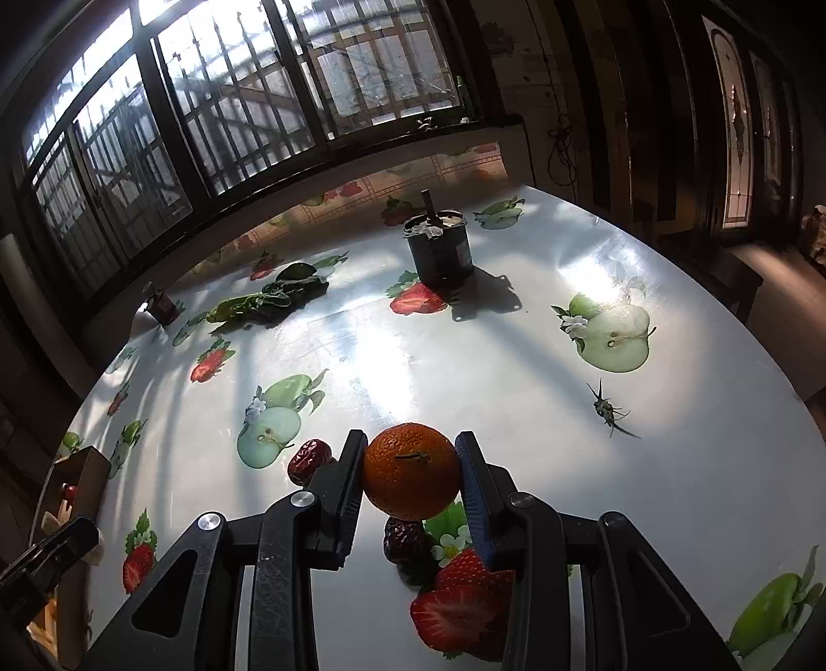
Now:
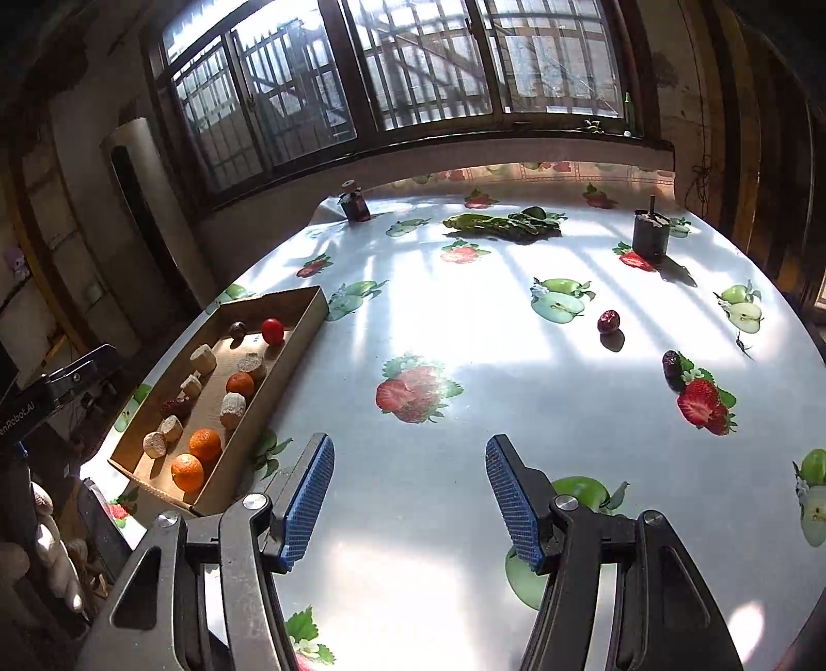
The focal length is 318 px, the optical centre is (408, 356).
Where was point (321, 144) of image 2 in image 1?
[165, 225]
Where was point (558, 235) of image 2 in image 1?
[321, 293]
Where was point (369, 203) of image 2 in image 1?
[178, 296]
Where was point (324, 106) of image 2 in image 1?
[158, 185]
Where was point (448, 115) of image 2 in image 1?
[273, 161]
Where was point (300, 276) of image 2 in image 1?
[108, 414]
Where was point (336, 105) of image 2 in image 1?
[169, 182]
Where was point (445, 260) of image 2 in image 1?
[193, 378]
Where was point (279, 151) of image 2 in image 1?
[131, 242]
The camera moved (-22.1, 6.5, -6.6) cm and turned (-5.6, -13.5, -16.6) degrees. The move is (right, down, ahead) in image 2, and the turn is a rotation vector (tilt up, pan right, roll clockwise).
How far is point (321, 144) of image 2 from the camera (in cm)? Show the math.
In image 1: (165, 225)
Lens distortion: too large to triangulate
Estimated depth ≈ 134.2 cm
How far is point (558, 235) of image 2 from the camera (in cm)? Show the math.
In image 1: (321, 293)
Lens distortion: too large to triangulate
Estimated depth ≈ 43.0 cm
